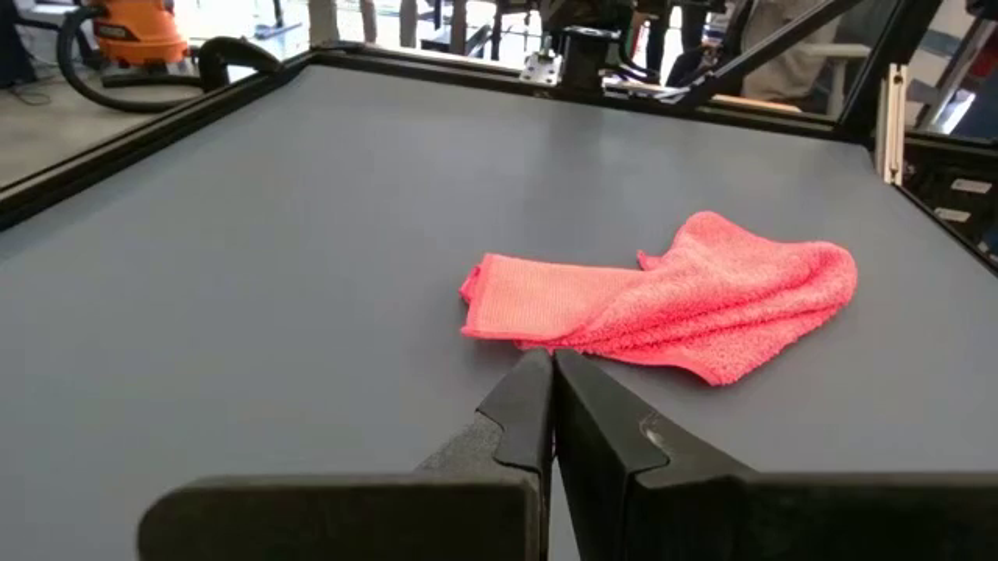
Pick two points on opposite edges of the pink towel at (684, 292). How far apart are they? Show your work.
Physical span: about 23.3 cm
Edge pixels: (486, 254), (826, 320)
Span in pixels = sqrt((826 - 486)^2 + (320 - 254)^2) = 346 px
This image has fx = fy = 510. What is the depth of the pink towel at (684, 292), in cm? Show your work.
Depth = focal length * physical span / span in pixels = 510 * 23.3 / 346 = 34.3 cm
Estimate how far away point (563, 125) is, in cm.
64.0
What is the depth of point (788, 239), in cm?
45.2
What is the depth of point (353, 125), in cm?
56.3
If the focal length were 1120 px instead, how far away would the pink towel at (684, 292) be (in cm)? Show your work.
Depth = focal length * physical span / span in pixels = 1120 * 23.3 / 346 = 75.4 cm
